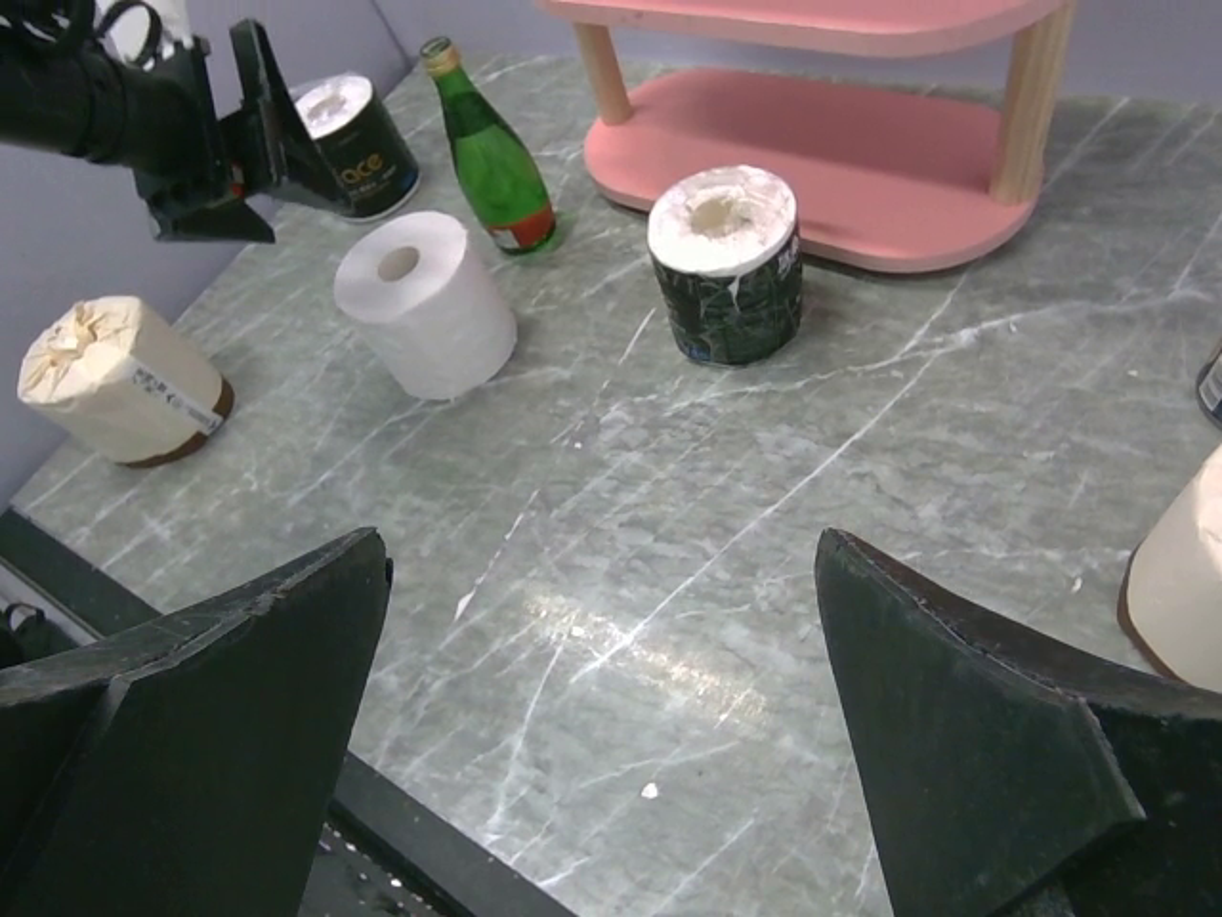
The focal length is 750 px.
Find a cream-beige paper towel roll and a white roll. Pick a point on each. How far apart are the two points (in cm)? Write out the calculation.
Cream-beige paper towel roll: at (111, 373), depth ≈ 58.6 cm
White roll: at (413, 285), depth ≈ 54.3 cm
Offset across the image ≈ 25.8 cm
Depth offset = 58.6 - 54.3 = 4.3 cm
Straight-line distance = √(offset across the image² + depth offset²) = √(25.8² + 4.3²) = 26.2 cm
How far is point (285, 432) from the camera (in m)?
0.651
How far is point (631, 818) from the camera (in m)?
0.414
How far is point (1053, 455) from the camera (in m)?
0.457
